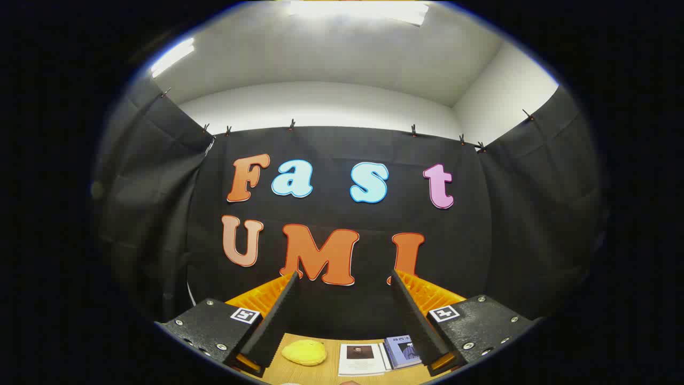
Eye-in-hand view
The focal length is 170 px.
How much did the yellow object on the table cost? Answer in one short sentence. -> The photo can't show what the yellow object cost.
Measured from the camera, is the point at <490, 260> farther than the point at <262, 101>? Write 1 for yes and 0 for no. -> 0
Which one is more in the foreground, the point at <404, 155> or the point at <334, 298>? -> The point at <334, 298>
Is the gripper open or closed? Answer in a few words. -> It is open.
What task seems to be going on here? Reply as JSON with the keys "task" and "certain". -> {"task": "possibly reaching toward items on a table with an empty gripper", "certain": false}
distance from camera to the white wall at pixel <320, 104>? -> 133.7 cm
